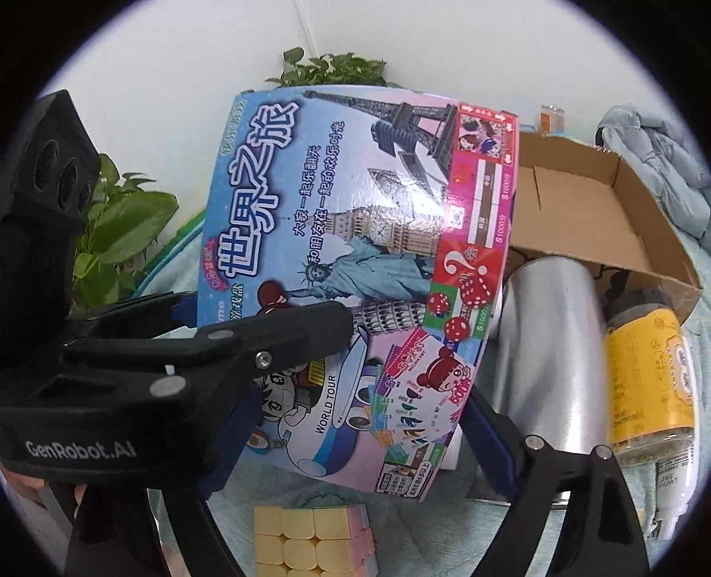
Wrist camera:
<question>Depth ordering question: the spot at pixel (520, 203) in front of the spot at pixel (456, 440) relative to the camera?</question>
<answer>No.</answer>
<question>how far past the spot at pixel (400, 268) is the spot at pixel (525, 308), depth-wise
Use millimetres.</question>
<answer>46 mm.</answer>
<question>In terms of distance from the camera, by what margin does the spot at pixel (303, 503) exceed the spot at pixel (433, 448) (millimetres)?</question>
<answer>50 mm.</answer>
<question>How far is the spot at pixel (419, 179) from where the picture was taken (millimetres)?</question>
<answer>82 mm.</answer>
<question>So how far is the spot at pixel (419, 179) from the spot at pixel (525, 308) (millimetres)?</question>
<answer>101 mm.</answer>
